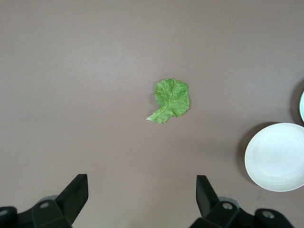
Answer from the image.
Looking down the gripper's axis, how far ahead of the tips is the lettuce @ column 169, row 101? 44 cm
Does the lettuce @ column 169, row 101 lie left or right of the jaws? right
